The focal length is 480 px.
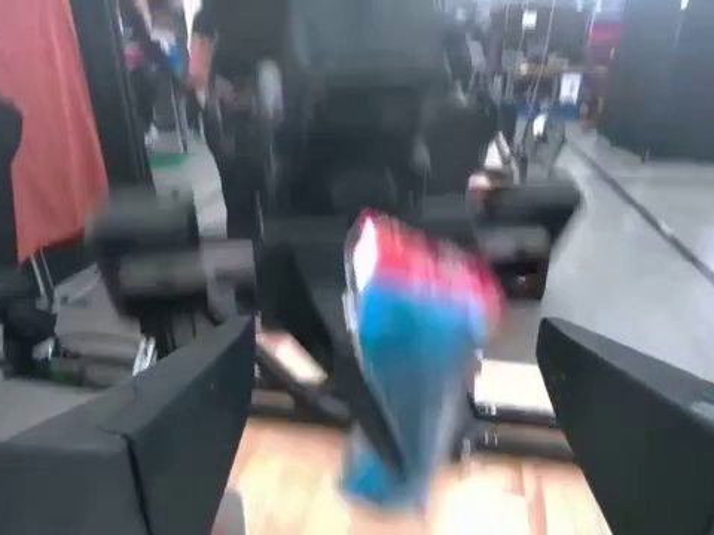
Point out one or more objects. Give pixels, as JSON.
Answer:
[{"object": "blue-and-red wrapped bar", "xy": [415, 349]}]

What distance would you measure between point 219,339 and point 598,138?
241.91 inches

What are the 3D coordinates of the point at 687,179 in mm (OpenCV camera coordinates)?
(3466, -927, 4966)

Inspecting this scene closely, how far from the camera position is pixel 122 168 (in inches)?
22.12

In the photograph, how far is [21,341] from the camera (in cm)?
70.3

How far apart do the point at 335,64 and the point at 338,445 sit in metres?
0.55

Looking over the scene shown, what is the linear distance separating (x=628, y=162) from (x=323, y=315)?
6190mm

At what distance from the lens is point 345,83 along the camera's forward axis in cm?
16.1

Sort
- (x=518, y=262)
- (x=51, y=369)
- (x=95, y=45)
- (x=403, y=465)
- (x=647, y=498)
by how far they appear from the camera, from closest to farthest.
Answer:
(x=647, y=498) < (x=403, y=465) < (x=518, y=262) < (x=95, y=45) < (x=51, y=369)

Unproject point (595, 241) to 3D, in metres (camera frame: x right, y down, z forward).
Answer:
(1.775, -0.194, 3.549)

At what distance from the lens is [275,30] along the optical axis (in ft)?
0.64

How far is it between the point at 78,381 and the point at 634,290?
2984 mm

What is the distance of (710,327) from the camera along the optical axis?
2.48 metres

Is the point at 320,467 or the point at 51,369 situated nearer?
the point at 320,467

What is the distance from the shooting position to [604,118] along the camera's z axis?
5227 millimetres

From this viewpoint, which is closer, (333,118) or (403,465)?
(403,465)

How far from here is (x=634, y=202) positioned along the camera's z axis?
4.36 metres

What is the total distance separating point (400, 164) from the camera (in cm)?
19.3
